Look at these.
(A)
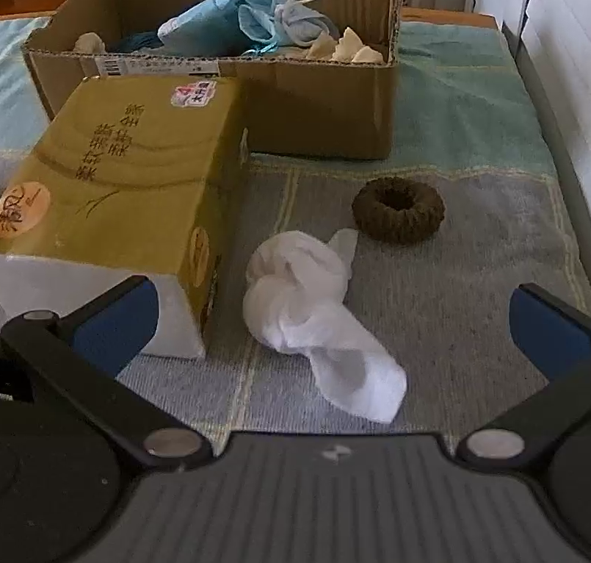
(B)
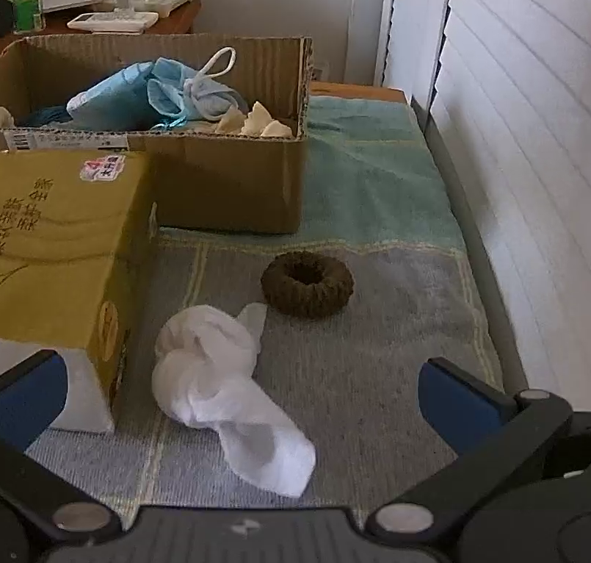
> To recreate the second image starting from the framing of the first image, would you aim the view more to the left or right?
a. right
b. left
a.
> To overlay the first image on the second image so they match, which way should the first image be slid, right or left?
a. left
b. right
a.
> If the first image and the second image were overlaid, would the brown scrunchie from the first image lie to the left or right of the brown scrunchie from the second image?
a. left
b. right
b.
